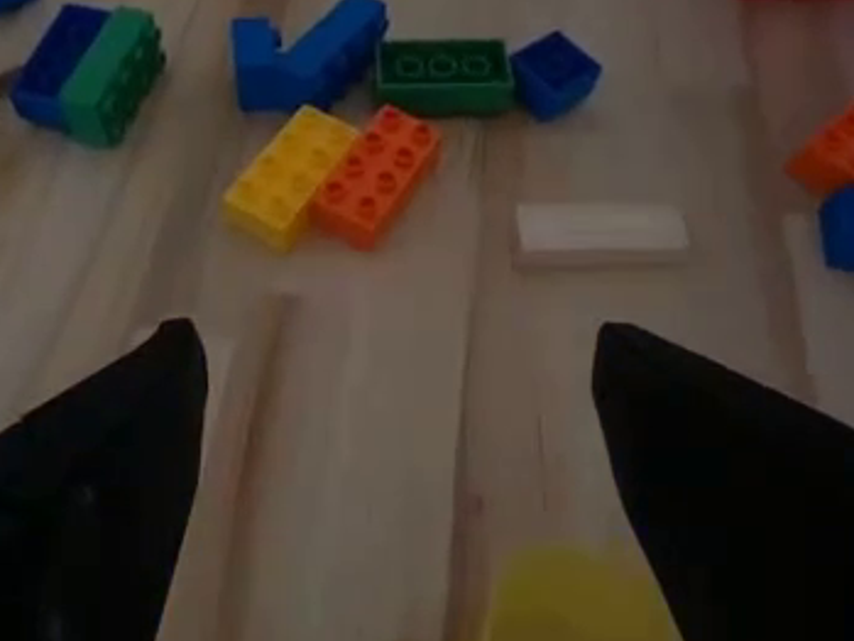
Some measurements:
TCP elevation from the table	0.19m.
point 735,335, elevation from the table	0.00m.
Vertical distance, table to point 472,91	0.02m.
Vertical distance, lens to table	0.30m.
